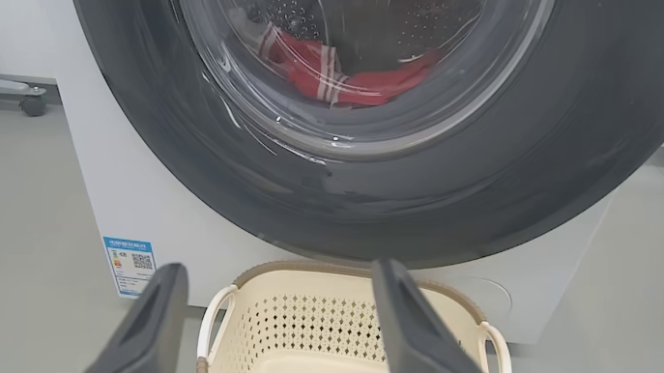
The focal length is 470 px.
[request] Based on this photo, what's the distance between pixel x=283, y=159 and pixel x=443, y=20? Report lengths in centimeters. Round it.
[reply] 20
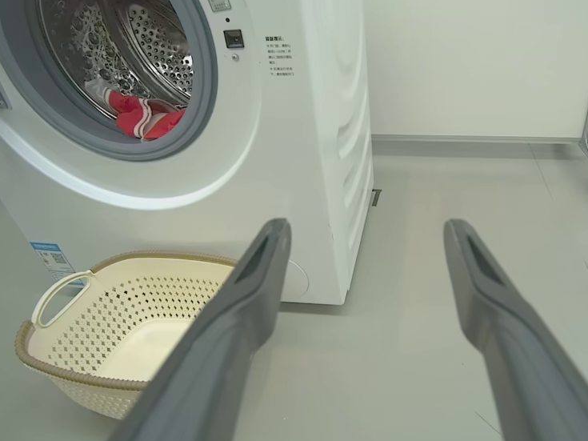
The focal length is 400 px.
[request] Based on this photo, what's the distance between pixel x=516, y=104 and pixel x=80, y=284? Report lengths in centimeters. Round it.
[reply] 105
